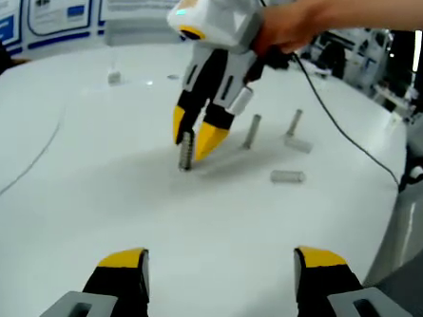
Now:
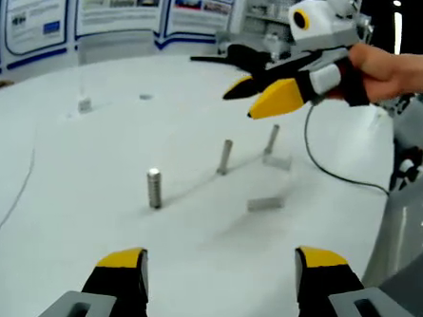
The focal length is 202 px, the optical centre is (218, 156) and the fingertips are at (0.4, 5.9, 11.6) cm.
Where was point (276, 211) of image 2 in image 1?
[298, 185]
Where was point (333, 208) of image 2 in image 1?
[350, 190]
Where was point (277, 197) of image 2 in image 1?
[299, 172]
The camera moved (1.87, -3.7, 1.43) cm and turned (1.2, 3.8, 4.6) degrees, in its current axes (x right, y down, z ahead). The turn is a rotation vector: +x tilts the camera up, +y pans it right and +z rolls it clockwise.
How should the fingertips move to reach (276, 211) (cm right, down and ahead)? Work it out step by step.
Match in image 1: (298, 185)
Lens distortion: too large to triangulate
Depth ≈ 26.8 cm
Right of the camera ≈ 8.2 cm
Down from the camera ≈ 7.8 cm
From the fingertips = (right, down, depth) - fingertips = (8.2, 7.8, 26.8) - (0.4, 5.9, 11.6) = (7.8, 1.9, 15.2) cm
Would the fingertips close on that exact spot? no
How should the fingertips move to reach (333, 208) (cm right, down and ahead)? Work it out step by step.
Match in image 1: (350, 190)
Lens distortion: too large to triangulate
Depth ≈ 28.7 cm
Right of the camera ≈ 19.0 cm
Down from the camera ≈ 8.6 cm
From the fingertips = (right, down, depth) - fingertips = (19.0, 8.6, 28.7) - (0.4, 5.9, 11.6) = (18.6, 2.7, 17.1) cm
Would the fingertips close on that exact spot? no
